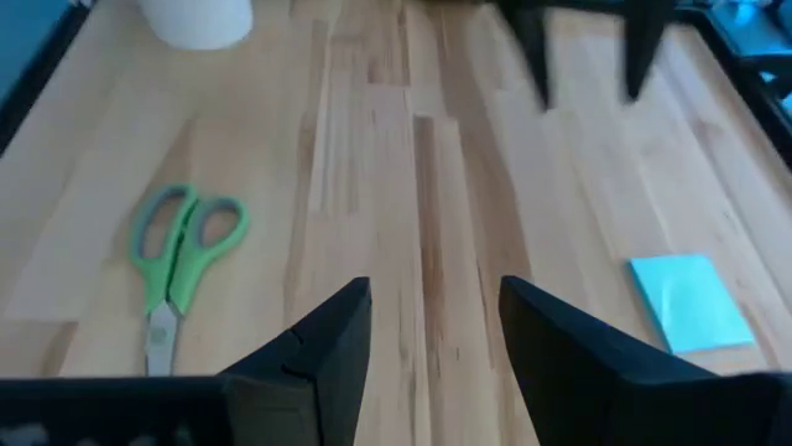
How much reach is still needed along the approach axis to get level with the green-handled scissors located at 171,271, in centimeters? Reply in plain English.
The green-handled scissors located at 171,271 lies ahead of the gripper tips, along the gripper axis, by 14.1 centimeters.
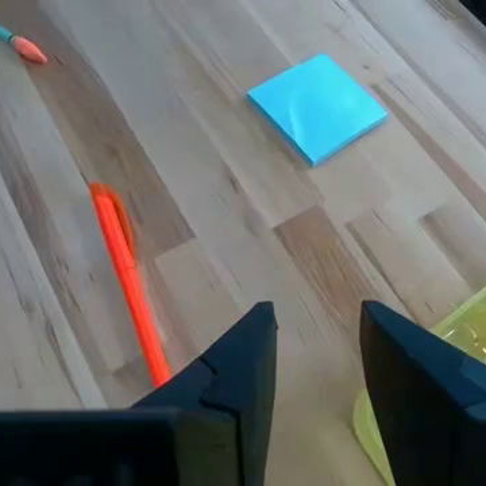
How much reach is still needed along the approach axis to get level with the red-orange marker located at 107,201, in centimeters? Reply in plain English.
The red-orange marker located at 107,201 lies ahead of the gripper tips, along the gripper axis, by 16.7 centimeters.
